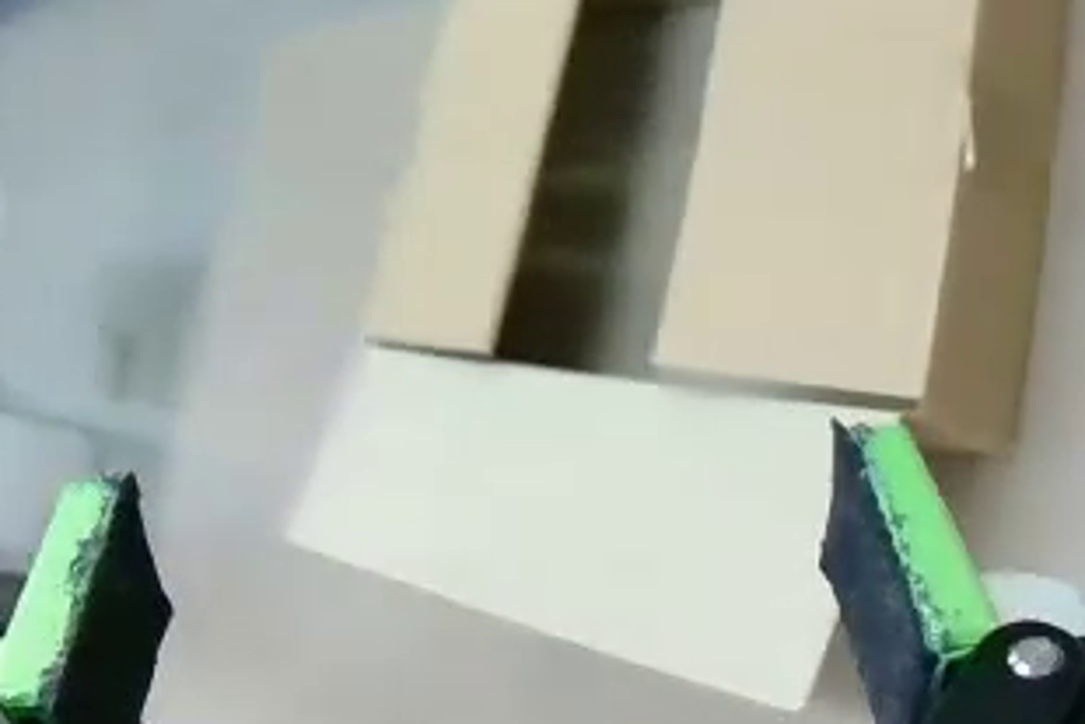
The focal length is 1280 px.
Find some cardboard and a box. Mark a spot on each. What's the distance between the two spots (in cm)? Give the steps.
Cardboard: pixel (624, 519), depth ≈ 55.0 cm
Box: pixel (740, 127), depth ≈ 56.1 cm
Gap in the image plane ≈ 18.2 cm
Depth gap = 56.1 − 55.0 = 1.1 cm
Straight-line distance = √(gap in the image plane² + depth gap²) = √(18.2² + 1.1²) = 18.2 cm
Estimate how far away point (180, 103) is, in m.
3.048
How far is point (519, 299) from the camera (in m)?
0.791
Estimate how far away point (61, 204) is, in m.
3.371
